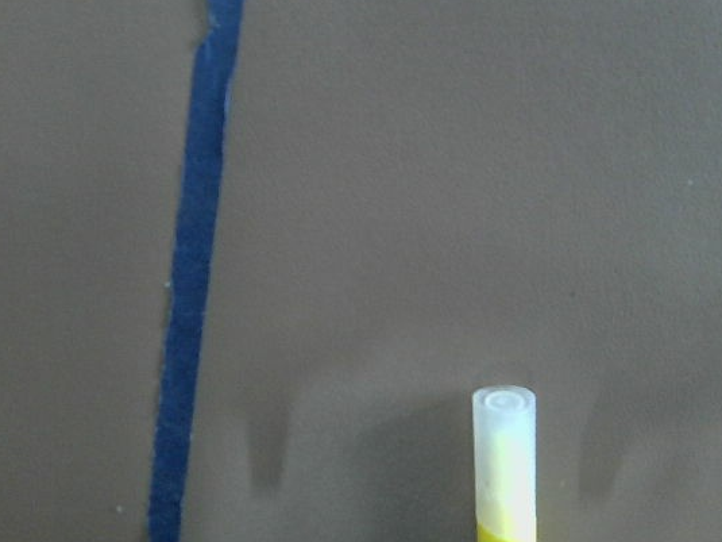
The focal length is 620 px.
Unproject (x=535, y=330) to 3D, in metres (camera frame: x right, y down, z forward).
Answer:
(0.045, 0.015, 0.161)

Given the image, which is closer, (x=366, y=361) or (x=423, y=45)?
(x=423, y=45)

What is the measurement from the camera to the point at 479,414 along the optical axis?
16.3 centimetres

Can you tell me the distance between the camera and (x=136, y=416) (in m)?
0.171

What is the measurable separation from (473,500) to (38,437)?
0.122m

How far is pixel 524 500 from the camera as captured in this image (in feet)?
0.553

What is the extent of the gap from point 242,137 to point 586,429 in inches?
4.61

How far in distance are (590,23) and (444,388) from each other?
96mm

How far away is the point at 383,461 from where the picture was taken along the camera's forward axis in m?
0.172

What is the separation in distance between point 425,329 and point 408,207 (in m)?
0.032

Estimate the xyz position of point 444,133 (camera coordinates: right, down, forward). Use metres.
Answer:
(0.020, -0.033, 0.149)

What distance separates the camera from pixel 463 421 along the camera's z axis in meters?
0.168

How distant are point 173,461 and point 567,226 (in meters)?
0.123

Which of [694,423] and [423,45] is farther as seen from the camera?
[694,423]

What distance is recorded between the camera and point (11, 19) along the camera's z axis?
0.478ft

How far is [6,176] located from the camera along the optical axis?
15.5cm

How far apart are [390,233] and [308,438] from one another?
61mm

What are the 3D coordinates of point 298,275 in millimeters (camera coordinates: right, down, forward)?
(-16, 1, 159)

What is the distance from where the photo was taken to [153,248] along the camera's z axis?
15.9cm

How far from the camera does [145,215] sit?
6.17 inches

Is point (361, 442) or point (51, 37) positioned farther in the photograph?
point (361, 442)
